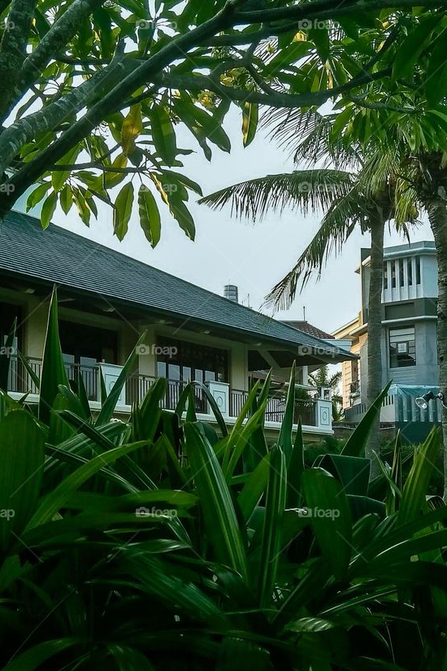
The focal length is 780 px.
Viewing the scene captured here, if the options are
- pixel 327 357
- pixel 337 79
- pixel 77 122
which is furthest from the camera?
pixel 327 357

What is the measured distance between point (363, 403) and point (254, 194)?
15.1 feet

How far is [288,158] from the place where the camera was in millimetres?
14147

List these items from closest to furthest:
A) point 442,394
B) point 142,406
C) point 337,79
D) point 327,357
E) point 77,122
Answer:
1. point 142,406
2. point 77,122
3. point 337,79
4. point 442,394
5. point 327,357

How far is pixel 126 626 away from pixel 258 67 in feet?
7.42

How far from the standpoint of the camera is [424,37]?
64.4 inches

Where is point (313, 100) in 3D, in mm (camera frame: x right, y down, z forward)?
(261, -684, 2231)

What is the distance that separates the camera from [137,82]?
1.82 metres

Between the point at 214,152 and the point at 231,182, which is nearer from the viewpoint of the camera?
the point at 214,152

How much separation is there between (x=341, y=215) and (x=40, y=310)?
560 centimetres

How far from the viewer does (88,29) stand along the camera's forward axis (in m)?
2.85

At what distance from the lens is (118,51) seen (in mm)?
2600

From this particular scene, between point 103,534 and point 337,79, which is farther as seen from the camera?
point 337,79

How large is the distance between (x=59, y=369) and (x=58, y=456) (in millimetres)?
348

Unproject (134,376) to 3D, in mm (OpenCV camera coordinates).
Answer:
(-1187, 539, 10529)

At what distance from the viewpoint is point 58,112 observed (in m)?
2.29

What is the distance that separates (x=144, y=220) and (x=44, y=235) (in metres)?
9.27

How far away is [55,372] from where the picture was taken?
3.53 ft

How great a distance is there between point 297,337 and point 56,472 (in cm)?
1359

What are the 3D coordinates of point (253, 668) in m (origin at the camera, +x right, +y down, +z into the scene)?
(0.02, 0.26, 0.61)

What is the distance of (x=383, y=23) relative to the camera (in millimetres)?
2511

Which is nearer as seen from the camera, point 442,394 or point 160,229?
point 160,229

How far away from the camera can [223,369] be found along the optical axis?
13.5 meters
